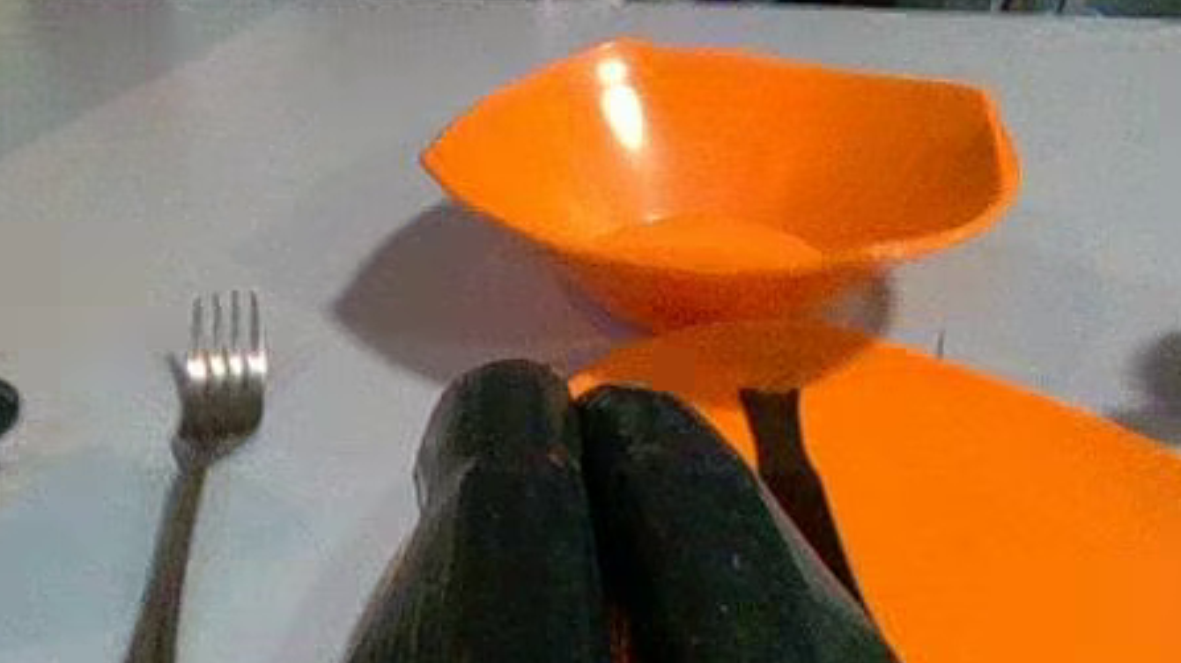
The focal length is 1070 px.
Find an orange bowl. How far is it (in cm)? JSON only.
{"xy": [698, 183], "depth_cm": 41.8}
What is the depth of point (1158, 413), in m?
0.306
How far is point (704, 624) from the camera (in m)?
0.063
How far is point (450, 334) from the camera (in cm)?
36.0
